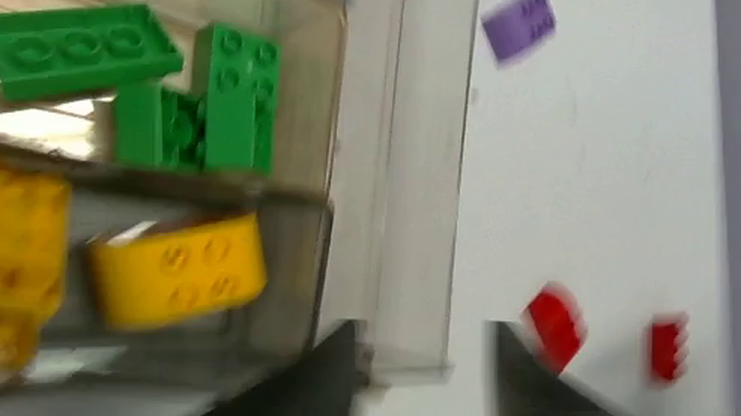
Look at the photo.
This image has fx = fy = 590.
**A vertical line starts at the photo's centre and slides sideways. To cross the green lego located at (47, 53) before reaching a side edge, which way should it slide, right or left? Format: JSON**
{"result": "left"}

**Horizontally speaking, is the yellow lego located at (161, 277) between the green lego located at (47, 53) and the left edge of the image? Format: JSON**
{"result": "no"}

